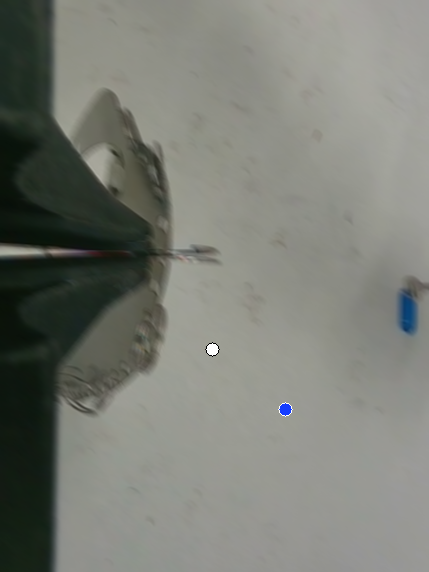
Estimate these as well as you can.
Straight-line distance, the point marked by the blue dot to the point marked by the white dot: 100 millimeters.
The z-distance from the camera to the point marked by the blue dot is 497 millimeters.
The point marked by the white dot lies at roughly 461 millimeters from the camera.
